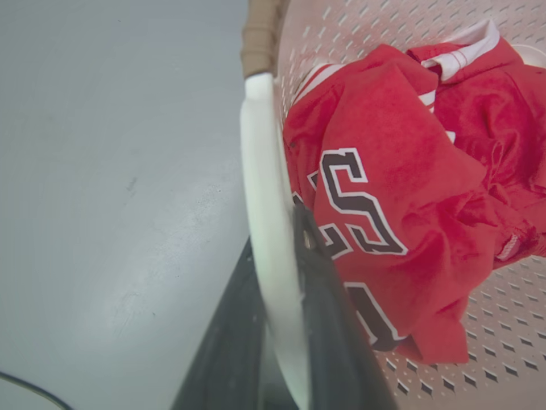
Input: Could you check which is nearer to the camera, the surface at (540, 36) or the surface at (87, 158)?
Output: The surface at (540, 36).
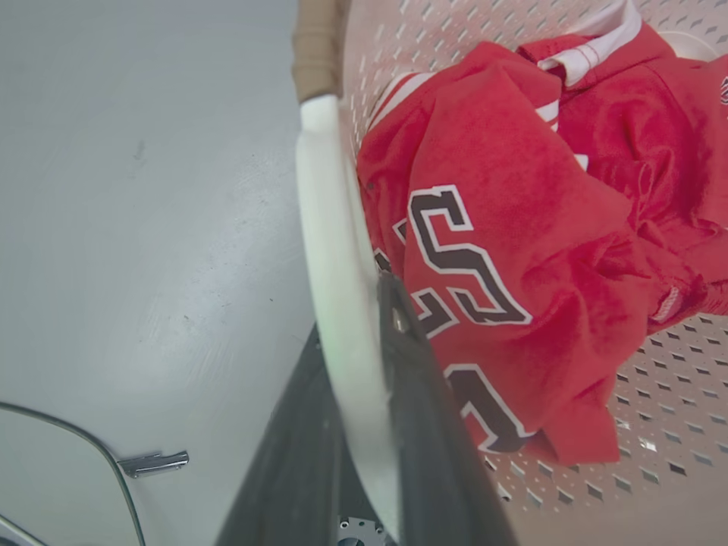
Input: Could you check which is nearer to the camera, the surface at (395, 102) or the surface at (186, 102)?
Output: The surface at (395, 102).
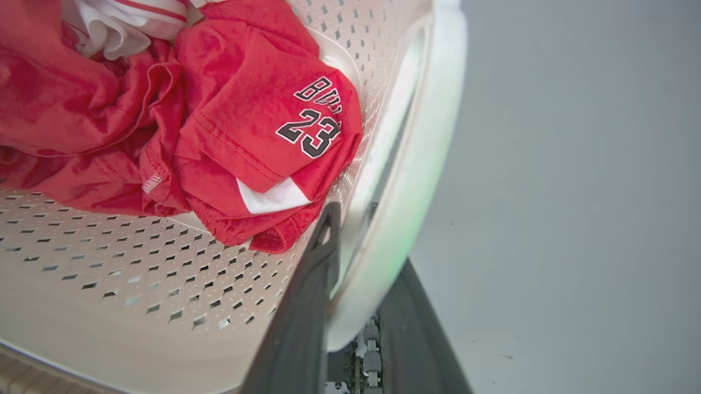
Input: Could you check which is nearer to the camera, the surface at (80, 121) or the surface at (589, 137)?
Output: The surface at (80, 121).
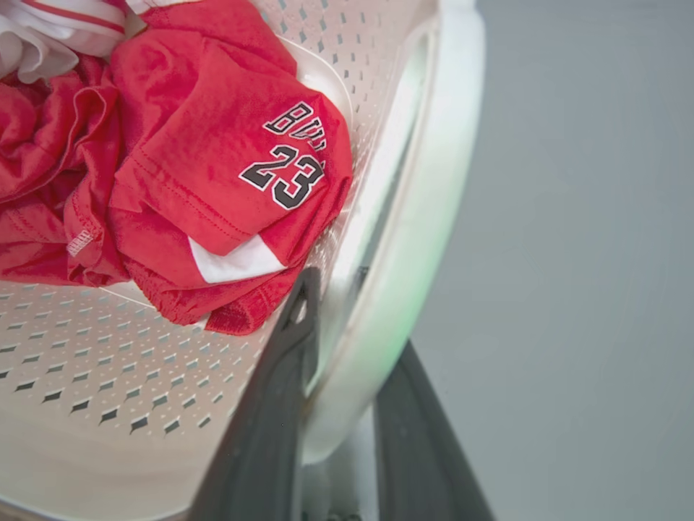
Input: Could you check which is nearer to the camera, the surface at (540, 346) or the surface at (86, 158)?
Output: The surface at (86, 158).
